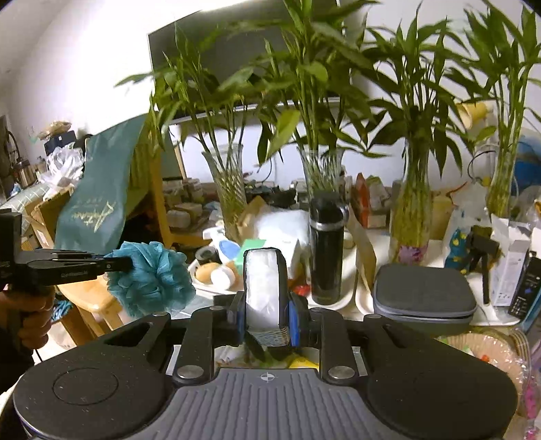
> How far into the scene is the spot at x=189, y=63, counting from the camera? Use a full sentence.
The distance between the lens and the spot at x=189, y=63 is 466 millimeters.
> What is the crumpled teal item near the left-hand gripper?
A piece of cloth
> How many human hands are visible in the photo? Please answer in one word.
One
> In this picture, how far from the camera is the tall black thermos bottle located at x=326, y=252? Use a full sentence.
In camera coordinates, the tall black thermos bottle located at x=326, y=252 has a depth of 471 millimeters.
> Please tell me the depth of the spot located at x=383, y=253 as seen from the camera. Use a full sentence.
The distance between the lens and the spot located at x=383, y=253 is 657 millimeters.
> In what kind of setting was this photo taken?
It was taken in a cluttered indoor room with white walls and tall potted or vase-held plants.
